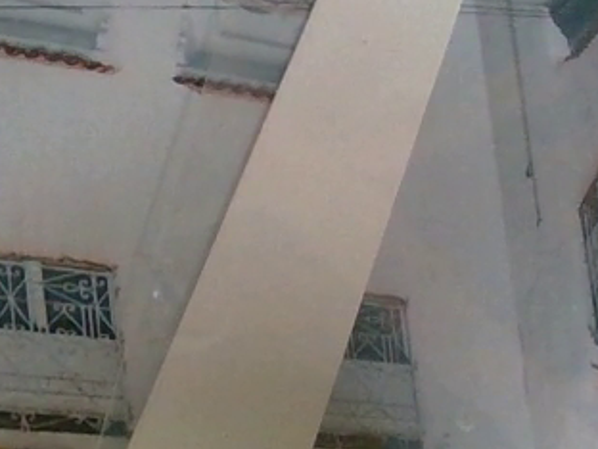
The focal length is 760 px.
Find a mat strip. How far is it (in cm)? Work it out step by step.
Location: (311, 194)
Edge pixels: (236, 189), (380, 247)
Size in the image = √((380 - 236)² + (247 - 189)²) = 155 px
Real size ≈ 2.5 cm
Depth = focal length · real size / size in the image = 760 · 2.5 / 155 = 12.3 cm
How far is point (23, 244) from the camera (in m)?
0.103
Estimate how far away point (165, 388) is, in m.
0.105
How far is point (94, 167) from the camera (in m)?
0.109
